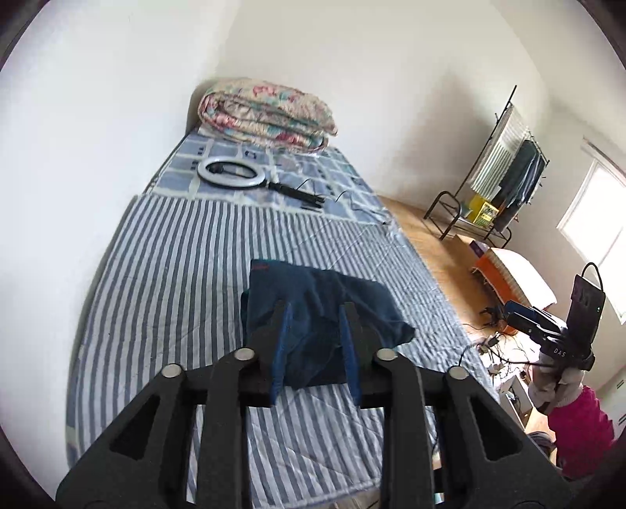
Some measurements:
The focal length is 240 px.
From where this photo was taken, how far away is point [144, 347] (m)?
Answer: 0.317 m
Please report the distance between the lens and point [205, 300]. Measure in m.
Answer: 0.443 m
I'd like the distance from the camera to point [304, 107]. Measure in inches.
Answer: 43.2 in
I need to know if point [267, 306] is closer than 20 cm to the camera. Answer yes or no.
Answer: no
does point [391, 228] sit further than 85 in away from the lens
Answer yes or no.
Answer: no
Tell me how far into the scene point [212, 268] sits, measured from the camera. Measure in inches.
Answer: 20.0 in
